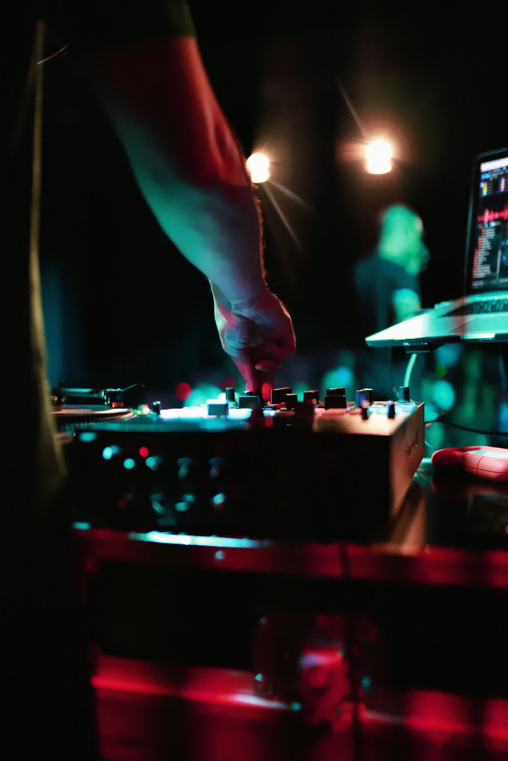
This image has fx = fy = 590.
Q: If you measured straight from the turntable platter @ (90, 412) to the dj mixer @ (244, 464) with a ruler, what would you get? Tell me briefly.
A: About 25.7 centimetres apart.
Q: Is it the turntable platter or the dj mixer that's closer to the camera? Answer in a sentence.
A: The dj mixer is nearer the lens.
